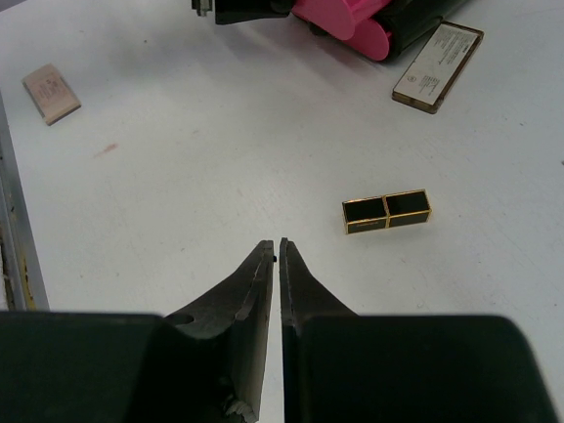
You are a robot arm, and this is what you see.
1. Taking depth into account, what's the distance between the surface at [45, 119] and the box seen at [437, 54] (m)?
0.482 meters or so.
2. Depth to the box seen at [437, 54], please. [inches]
Depth: 16.6 inches.
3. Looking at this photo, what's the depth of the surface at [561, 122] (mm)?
About 366 millimeters from the camera.
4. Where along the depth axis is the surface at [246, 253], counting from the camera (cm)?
The surface at [246, 253] sits about 35.6 centimeters away.
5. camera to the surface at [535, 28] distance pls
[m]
Approximately 0.429 meters.
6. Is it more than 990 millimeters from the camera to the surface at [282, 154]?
nope
